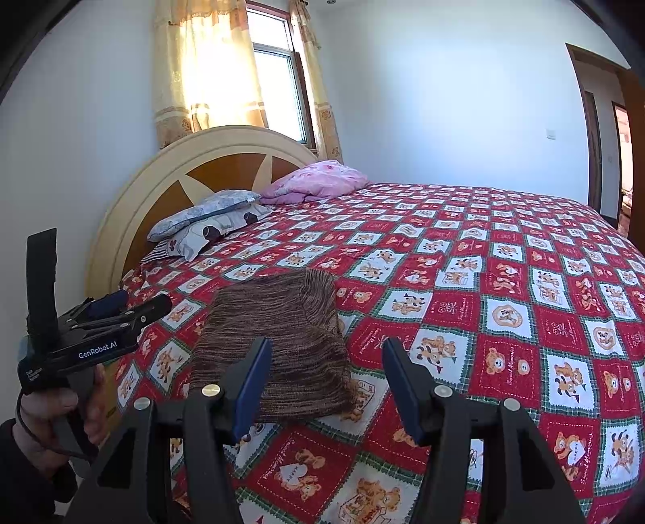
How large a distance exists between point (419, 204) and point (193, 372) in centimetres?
92.4

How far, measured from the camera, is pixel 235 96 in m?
1.163

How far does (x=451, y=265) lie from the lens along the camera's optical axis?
45.3cm

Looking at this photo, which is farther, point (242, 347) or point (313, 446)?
point (242, 347)

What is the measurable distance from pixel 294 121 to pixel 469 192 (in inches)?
56.92

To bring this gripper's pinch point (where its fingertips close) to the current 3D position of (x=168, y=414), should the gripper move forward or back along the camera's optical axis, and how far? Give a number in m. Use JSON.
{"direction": "back", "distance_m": 0.068}

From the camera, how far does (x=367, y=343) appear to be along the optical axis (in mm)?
308

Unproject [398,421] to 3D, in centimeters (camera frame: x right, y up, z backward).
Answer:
(7.1, -14.0, -20.4)

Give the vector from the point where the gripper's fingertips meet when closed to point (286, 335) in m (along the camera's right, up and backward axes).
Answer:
(-0.049, -0.037, -0.173)

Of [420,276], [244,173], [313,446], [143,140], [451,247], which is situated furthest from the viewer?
[244,173]

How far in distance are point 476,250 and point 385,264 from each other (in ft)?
0.710

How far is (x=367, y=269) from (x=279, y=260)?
221 mm

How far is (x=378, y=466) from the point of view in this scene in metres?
0.170

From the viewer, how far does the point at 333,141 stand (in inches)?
72.25

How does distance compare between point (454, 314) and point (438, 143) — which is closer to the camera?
point (454, 314)

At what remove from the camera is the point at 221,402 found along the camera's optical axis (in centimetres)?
7.0

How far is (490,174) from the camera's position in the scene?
1689mm

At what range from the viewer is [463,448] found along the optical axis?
0.151 ft

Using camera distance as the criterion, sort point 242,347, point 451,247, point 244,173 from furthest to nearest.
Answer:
point 244,173, point 451,247, point 242,347

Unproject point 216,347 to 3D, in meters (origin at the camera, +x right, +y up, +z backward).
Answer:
(-0.137, -0.088, -0.283)

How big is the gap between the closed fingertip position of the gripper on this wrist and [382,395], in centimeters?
14.8

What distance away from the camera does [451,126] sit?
1.682m

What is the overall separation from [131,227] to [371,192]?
4.084 ft

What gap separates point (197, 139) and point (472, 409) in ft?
4.630

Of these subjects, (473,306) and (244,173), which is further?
(244,173)

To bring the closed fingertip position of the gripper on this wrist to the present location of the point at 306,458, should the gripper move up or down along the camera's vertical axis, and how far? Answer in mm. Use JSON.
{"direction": "down", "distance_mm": 136}

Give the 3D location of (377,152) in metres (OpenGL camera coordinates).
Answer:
(0.521, 1.226, -2.171)
